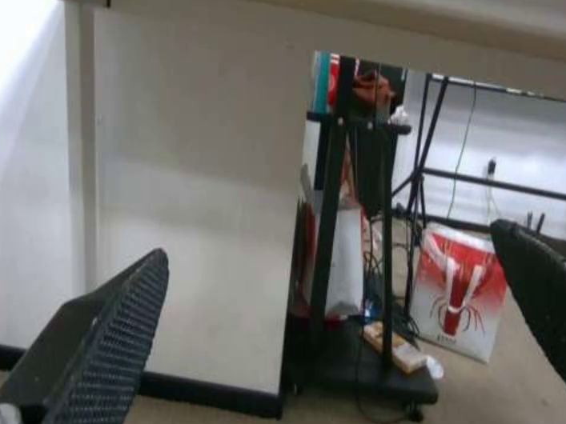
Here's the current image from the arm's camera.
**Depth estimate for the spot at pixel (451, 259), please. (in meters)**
1.315m

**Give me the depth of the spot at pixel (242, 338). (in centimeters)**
92.3cm

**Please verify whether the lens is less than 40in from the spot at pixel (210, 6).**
yes

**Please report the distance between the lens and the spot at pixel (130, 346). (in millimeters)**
91mm

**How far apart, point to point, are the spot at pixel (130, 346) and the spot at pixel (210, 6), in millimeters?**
654mm

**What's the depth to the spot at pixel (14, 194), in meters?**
0.887m

